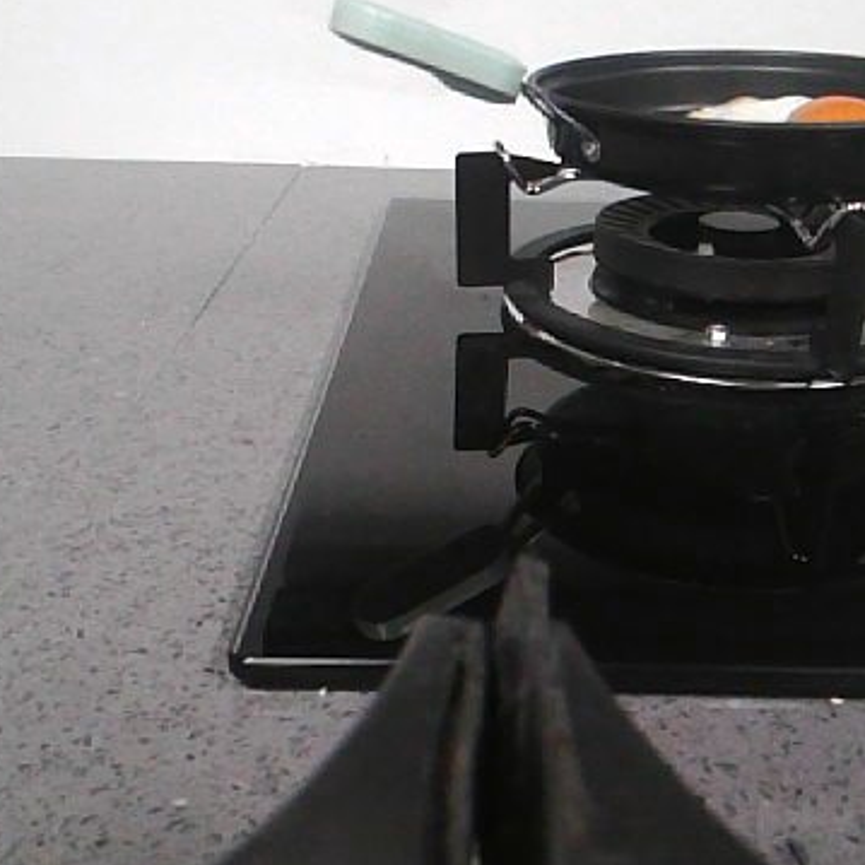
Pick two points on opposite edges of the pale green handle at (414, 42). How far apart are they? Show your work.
Real size ≈ 6.3 cm
Edges: (333, 9), (520, 87)
Size in the image = √((520 − 333)² + (87 − 9)²) = 203 px
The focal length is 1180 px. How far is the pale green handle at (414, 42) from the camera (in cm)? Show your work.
Distance = focal length × real size ÷ size in the image = 1180 × 6.3 ÷ 203 = 36.6 cm
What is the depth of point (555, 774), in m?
0.087
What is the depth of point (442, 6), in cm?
67.4
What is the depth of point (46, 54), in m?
0.680
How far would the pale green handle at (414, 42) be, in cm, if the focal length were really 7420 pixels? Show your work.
Distance = focal length × real size ÷ size in the image = 7420 × 6.3 ÷ 203 = 230.3 cm
